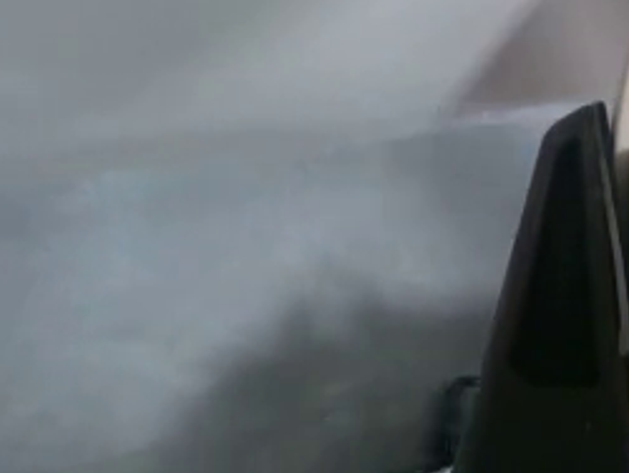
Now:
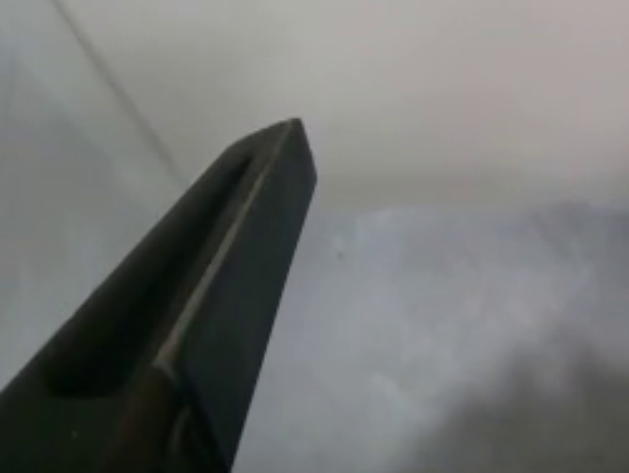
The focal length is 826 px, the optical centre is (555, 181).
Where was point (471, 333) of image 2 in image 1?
[236, 286]
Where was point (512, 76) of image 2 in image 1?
[224, 48]
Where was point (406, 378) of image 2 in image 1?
[164, 344]
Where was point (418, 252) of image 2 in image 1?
[166, 203]
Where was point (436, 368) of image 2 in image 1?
[199, 329]
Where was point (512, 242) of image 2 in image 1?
[276, 182]
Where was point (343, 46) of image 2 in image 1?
out of view
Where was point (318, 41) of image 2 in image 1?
out of view
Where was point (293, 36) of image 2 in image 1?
out of view
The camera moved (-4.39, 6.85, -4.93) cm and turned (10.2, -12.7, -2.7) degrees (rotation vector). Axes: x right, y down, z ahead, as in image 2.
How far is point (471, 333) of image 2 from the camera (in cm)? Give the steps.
In image 1: (236, 286)
Lens distortion: small
Without the rotation = (236, 286) rotated by (-10.2, 12.7, 2.7) degrees = (418, 419)
Shift in y = 419 - 333 = 86 px
Pixels from centre = 419 - 181 = 238 px
Depth = (focal length * move down - pixels from centre * move ahead) / shift = (826 * 6.85 - 238 * (-4.93)) / 86 = (5658.1 - (-1173.34)) / 86 = 6831.44 / 86 = 79.4 cm
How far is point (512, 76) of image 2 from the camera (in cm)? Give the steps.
In image 1: (224, 48)
Lens distortion: small
Without the rotation = (224, 48) rotated by (-10.2, 12.7, 2.7) degrees = (428, 190)
Shift in y = 190 - 76 = 114 px
Pixels from centre = 190 - 181 = 9 px
Depth = (focal length * move down - pixels from centre * move ahead) / shift = (826 * 6.85 - 9 * (-4.93)) / 114 = (5658.1 - (-44.37)) / 114 = 5702.47 / 114 = 50.0 cm
